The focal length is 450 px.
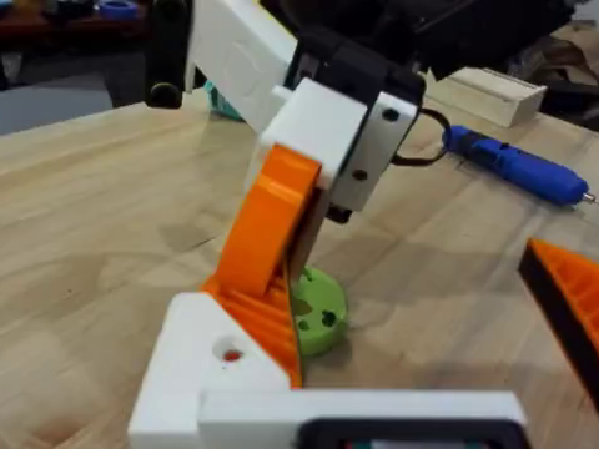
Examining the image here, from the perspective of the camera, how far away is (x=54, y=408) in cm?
28.9

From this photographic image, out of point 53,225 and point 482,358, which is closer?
point 482,358

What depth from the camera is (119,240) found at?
1.397ft

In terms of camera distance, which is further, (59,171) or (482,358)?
(59,171)

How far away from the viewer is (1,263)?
0.384 m

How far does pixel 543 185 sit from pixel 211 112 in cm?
46.3

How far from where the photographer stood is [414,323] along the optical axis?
0.381 meters

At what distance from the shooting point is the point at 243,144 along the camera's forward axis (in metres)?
0.612

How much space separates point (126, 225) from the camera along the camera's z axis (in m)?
0.444

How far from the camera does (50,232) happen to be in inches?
16.66

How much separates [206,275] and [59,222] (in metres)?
0.157

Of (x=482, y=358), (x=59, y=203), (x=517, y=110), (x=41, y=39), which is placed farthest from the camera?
(x=41, y=39)

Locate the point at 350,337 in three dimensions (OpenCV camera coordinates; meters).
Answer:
(0.041, 0.090, 0.361)

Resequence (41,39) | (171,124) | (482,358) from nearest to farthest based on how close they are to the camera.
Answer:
(482,358), (171,124), (41,39)

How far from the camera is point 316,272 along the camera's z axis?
1.228 feet

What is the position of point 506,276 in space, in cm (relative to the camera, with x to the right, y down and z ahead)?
(20.5, 5.1, 44.6)

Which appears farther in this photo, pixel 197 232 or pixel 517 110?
pixel 517 110

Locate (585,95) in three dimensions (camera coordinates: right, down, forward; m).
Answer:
(0.661, -0.298, 1.038)

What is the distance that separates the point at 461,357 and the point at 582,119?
37.08 inches

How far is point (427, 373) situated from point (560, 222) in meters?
0.316

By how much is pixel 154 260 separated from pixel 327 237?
170 mm

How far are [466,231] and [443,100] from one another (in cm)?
40.4

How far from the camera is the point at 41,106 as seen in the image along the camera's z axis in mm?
1081
